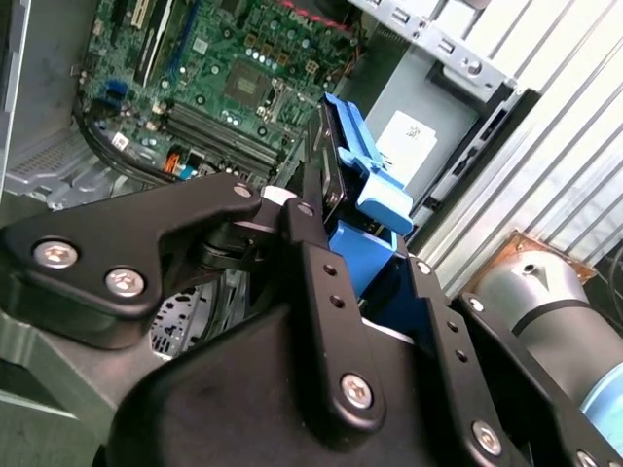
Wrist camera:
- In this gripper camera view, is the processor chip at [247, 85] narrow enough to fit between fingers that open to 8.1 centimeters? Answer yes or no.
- yes
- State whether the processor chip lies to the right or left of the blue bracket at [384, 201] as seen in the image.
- left
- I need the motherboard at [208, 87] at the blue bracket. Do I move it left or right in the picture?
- right
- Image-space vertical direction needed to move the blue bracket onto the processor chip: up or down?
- up
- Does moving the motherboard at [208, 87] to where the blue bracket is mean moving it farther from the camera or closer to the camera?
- closer
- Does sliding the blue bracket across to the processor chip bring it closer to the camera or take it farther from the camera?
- farther
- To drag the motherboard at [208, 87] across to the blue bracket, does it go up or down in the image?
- down
